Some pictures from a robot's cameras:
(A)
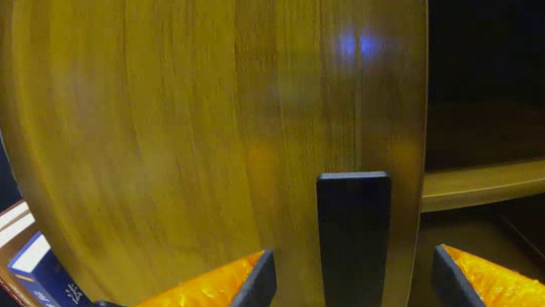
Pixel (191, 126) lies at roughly 0.156 m from the camera.
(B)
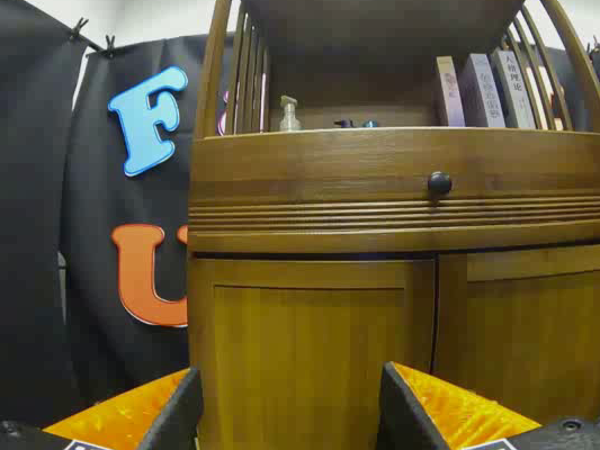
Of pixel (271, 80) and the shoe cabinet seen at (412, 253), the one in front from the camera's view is the shoe cabinet seen at (412, 253).
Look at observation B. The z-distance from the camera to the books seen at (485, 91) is 0.550 m.
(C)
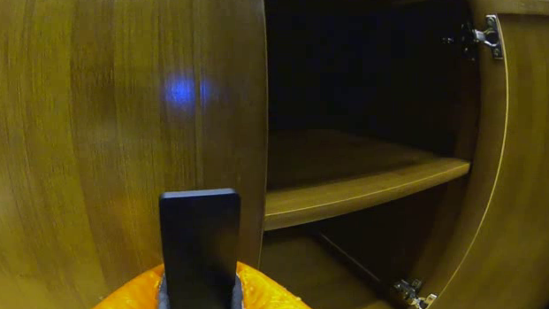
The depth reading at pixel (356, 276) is 0.436 m.
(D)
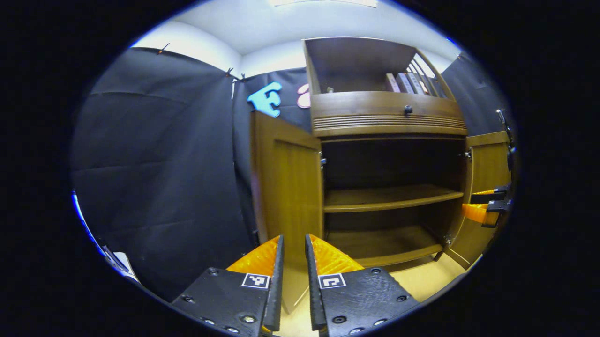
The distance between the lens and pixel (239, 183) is 0.859 m.
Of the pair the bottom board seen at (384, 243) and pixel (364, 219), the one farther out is pixel (364, 219).
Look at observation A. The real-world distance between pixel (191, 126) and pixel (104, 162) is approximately 0.063 m.
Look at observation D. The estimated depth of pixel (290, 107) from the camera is 0.840 m.
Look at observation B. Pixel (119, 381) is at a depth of 0.785 m.
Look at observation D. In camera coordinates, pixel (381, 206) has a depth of 0.350 m.
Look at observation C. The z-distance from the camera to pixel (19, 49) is 0.075 m.
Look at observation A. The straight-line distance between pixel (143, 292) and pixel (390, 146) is 0.218 m.
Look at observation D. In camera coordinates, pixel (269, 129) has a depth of 0.157 m.
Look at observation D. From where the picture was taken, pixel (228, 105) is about 0.774 m away.
